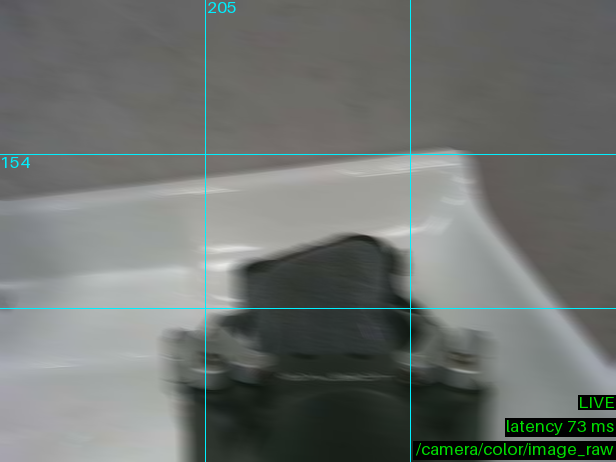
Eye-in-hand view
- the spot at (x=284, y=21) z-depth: 253 mm
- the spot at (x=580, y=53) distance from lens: 267 mm
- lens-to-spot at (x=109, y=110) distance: 282 mm
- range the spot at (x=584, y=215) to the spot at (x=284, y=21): 313 mm
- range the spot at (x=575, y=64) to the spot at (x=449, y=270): 177 mm
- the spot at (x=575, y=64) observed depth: 271 mm
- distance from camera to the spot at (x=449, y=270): 264 mm
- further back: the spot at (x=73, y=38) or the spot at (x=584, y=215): the spot at (x=584, y=215)
